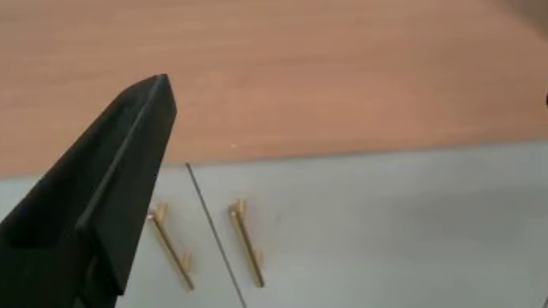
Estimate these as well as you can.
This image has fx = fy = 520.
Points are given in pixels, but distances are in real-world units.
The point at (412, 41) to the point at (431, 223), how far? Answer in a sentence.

The point at (412, 41) and the point at (431, 223) sit about 19.7 cm from each other.

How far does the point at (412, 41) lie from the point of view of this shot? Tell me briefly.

The depth of the point at (412, 41) is 51.4 cm.

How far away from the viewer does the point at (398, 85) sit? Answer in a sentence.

The distance from the camera to the point at (398, 85) is 47.1 cm.

